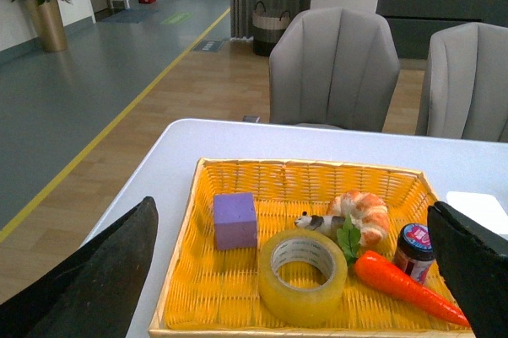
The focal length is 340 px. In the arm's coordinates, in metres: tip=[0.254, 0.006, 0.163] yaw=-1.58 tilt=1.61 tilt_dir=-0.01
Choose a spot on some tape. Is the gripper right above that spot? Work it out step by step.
Tape: at (303, 276)
Going straight down, the gripper lands: below the image
Gap right in the image ~ 0.061 m
Gap up in the image ~ 0.242 m
Image right, in the arm's axes = (cos(yaw), sin(yaw)) = (cos(-1.58), sin(-1.58)) = (-0.009, -1.000)
Image up, in the arm's axes = (-sin(yaw), cos(yaw)) = (1.000, -0.009)
Move = gap right * image right + gap up * image up = 0.061 * (-0.009, -1.000) + 0.242 * (1.000, -0.009) = (0.241, -0.063) m
Target = tip + move = (0.254, 0.006) + (0.241, -0.063) = (0.495, -0.057) m
Length of the move = sqrt(0.241**2 + (-0.063)**2) = 0.249 m
Lined up (within 0.02 m)? 0.249 >= 0.02, so no
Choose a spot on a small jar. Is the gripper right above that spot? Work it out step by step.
Small jar: at (413, 249)
Going straight down, the gripper lands: below the image
Gap right in the image ~ 0.187 m
Gap up in the image ~ 0.219 m
Image right, in the arm's axes = (cos(yaw), sin(yaw)) = (cos(-1.58), sin(-1.58)) = (-0.009, -1.000)
Image up, in the arm's axes = (-sin(yaw), cos(yaw)) = (1.000, -0.009)
Move = gap right * image right + gap up * image up = 0.187 * (-0.009, -1.000) + 0.219 * (1.000, -0.009) = (0.217, -0.189) m
Target = tip + move = (0.254, 0.006) + (0.217, -0.189) = (0.471, -0.183) m
Length of the move = sqrt(0.217**2 + (-0.189)**2) = 0.288 m
Lined up (within 0.02 m)? 0.288 >= 0.02, so no
